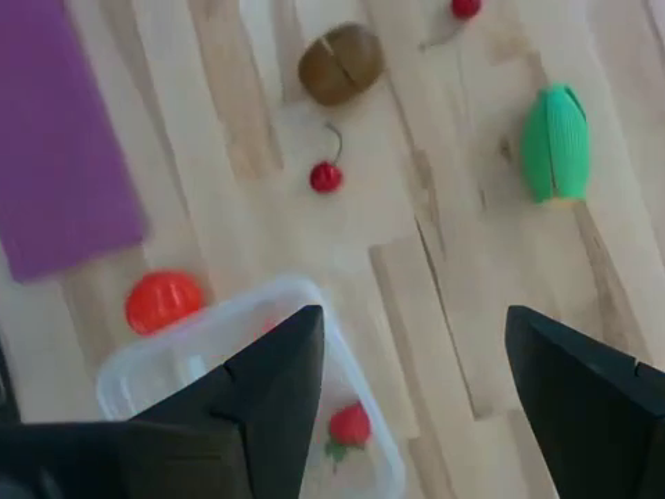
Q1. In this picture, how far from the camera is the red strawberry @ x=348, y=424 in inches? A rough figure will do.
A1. roughly 14 inches

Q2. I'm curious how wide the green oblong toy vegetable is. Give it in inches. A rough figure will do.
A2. roughly 2 inches

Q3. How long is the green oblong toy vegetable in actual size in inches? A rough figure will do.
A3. roughly 3 inches

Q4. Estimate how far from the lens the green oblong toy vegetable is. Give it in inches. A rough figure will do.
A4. roughly 13 inches

